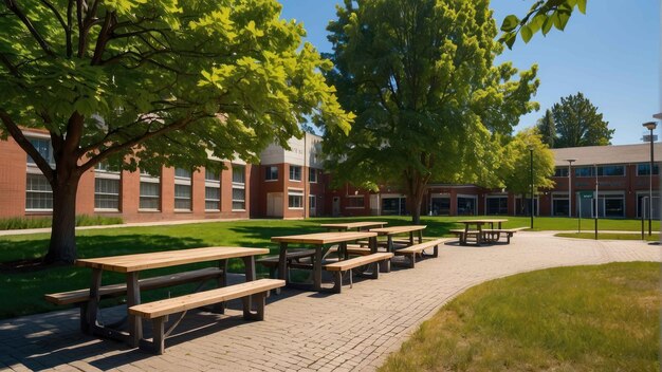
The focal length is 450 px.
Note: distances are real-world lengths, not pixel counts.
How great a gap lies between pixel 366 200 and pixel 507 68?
98.8 feet

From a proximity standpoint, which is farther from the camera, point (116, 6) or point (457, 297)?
point (457, 297)

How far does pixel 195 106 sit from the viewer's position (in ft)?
29.4

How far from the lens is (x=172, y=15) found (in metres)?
7.59

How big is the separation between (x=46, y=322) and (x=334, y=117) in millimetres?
5951

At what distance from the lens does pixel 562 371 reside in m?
4.25

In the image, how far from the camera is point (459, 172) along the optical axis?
2747cm

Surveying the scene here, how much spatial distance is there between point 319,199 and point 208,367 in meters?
48.3

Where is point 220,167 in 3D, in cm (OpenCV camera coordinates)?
(-361, -61, 1484)

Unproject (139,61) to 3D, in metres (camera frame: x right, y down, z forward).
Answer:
(-4.01, -2.60, 9.48)

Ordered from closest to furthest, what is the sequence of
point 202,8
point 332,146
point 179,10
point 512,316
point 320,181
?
point 512,316 → point 179,10 → point 202,8 → point 332,146 → point 320,181

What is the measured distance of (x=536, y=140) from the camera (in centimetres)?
5625

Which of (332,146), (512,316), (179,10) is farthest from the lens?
(332,146)

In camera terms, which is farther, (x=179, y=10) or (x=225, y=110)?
(x=225, y=110)

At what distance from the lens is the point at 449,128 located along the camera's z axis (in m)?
23.0

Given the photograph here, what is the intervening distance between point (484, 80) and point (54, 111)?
25.3m

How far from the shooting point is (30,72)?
698cm

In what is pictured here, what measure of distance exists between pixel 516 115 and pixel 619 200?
36964mm

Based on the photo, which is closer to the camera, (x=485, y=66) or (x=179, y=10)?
(x=179, y=10)

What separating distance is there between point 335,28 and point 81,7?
21.6 metres

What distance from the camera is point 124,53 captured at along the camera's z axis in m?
9.05

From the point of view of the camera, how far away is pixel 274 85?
729 cm

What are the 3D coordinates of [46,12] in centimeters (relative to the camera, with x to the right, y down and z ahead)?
(-601, -367, 958)
